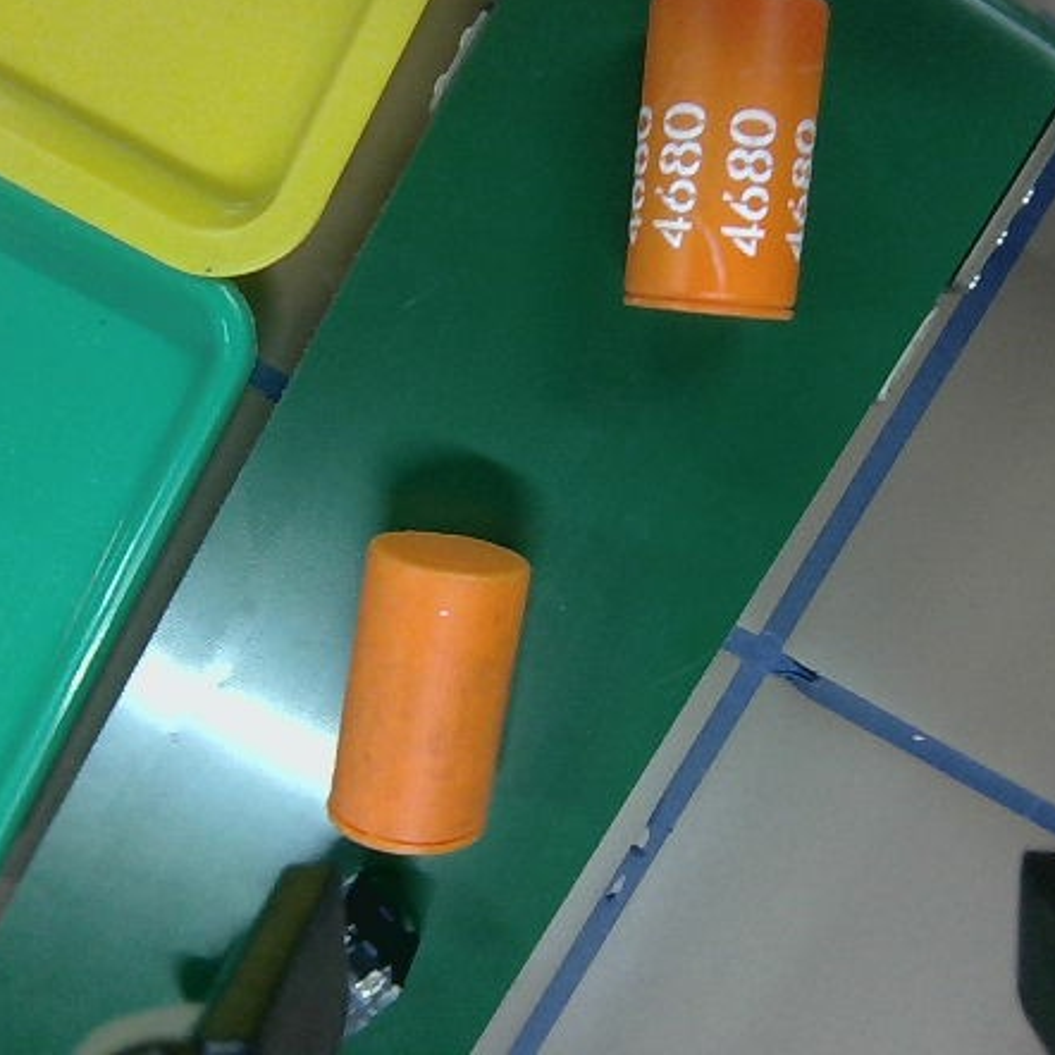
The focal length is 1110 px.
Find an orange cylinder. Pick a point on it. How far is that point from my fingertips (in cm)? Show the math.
Where the fingertips would meet: at (673, 882), depth ≈ 16.0 cm
Orange cylinder: at (733, 41), depth ≈ 26.8 cm
Ahead = object depth - fingertip depth = 26.8 - 16.0 = 10.8 cm
Right of the fingertips ≈ 2.2 cm
Down from the fingertips ≈ -16.4 cm
Total distance = √(ahead² + right² + down²) = √(10.8² + 2.2² + (-16.4)²) = 19.8 cm
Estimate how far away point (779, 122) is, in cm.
27.2
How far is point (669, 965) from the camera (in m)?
0.42
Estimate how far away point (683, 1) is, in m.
0.27
